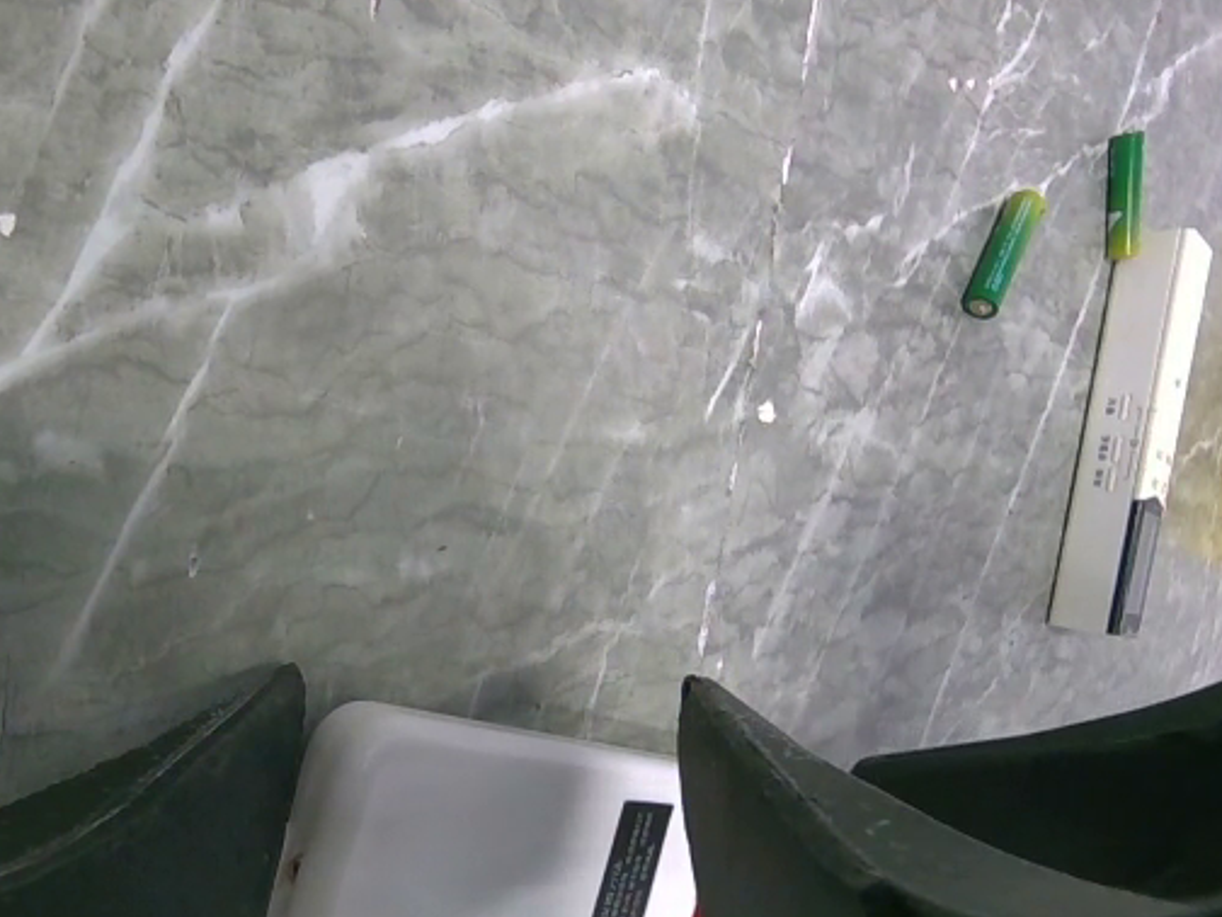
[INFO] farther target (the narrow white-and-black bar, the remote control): The narrow white-and-black bar.
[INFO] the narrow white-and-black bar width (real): 3.3 centimeters.
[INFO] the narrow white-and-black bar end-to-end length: 14.9 centimeters.
